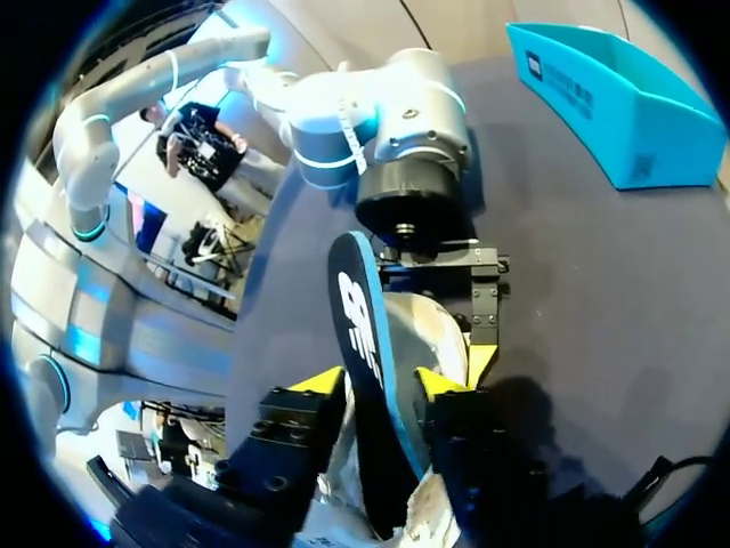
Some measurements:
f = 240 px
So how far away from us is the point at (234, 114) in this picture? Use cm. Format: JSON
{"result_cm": 133.3}
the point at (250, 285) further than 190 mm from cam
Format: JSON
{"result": true}
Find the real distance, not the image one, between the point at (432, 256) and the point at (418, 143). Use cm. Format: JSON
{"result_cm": 10.0}
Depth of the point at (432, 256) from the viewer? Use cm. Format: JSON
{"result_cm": 17.8}
